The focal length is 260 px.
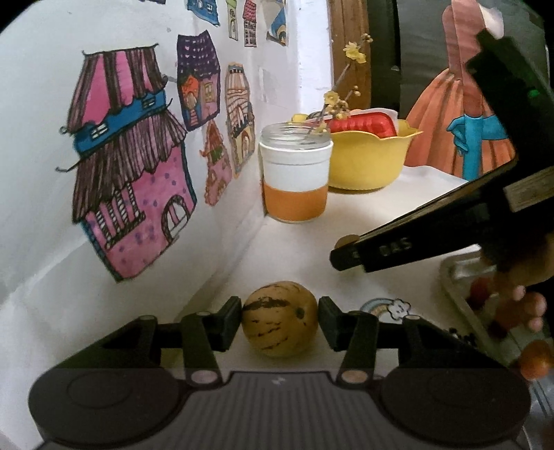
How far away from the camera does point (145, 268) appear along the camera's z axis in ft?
0.41

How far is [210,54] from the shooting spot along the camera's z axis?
139 mm

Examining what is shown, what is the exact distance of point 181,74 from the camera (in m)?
0.12

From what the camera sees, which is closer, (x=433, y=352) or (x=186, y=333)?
(x=433, y=352)

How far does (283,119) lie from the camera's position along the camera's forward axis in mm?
366

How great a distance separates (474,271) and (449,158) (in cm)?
61.1

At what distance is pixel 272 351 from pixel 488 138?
2.853 feet

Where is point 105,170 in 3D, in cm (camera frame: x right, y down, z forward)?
(-7.6, -3.0, 9.1)

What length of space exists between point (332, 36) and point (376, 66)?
250mm

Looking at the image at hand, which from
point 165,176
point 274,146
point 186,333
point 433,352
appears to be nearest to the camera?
point 433,352

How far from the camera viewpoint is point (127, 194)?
0.11m

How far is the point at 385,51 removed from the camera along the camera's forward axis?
1.698 ft

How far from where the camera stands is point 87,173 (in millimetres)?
82

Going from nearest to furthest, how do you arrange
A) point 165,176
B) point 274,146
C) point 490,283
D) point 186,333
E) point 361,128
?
point 186,333 → point 165,176 → point 490,283 → point 274,146 → point 361,128

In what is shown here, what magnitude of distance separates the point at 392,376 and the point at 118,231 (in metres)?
0.12

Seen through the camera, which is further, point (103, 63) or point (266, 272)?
point (266, 272)

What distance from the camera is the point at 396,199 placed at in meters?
0.35

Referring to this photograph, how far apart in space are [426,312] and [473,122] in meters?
0.72

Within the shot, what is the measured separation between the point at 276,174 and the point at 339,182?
11.9 centimetres

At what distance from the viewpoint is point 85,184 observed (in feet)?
0.27

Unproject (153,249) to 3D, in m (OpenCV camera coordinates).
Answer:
(-0.068, 0.005, 0.128)

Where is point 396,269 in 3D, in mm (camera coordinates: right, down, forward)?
(115, 28, 231)

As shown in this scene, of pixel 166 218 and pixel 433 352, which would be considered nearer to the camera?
pixel 433 352
